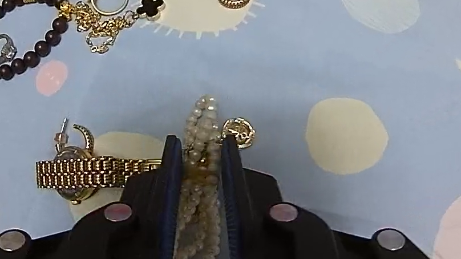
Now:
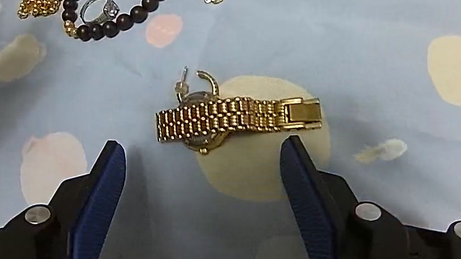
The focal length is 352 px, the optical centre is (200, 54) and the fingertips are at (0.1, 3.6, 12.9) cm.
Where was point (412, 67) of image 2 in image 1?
[289, 132]
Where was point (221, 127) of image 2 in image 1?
[86, 184]
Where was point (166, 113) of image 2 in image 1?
[43, 164]
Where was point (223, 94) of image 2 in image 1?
[96, 149]
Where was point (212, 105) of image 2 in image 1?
[79, 162]
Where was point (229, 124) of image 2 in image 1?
[93, 182]
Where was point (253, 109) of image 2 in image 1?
[116, 168]
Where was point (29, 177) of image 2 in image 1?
out of view
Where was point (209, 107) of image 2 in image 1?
[77, 164]
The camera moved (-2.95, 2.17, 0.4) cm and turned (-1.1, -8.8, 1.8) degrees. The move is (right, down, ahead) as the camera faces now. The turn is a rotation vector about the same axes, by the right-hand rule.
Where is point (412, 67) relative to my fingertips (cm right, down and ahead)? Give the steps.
In image 1: (289, 132)
Lens distortion: too large to triangulate
Depth: about 12.4 cm
Right of the camera: about 8.6 cm
Down from the camera: about 0.6 cm
From the fingertips = (right, down, depth) - fingertips = (8.6, 0.6, 12.4) - (0.1, 3.6, 12.9) = (8.5, -3.0, -0.5) cm
Would closing now pinch that exact spot? no
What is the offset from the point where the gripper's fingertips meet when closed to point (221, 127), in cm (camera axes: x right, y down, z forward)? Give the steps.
In image 1: (86, 184)
Lens distortion: too large to triangulate
Depth: about 12.5 cm
Right of the camera = (x - centre x) * depth / focal length = (221 - 200) * 12.5 / 352 = 0.7 cm
Down from the camera = (y - centre y) * depth / focal length = (127 - 54) * 12.5 / 352 = 2.6 cm
From the fingertips = (right, down, depth) - fingertips = (0.7, 2.6, 12.5) - (0.1, 3.6, 12.9) = (0.6, -1.0, -0.4) cm
Would closing now pinch that exact spot? maybe
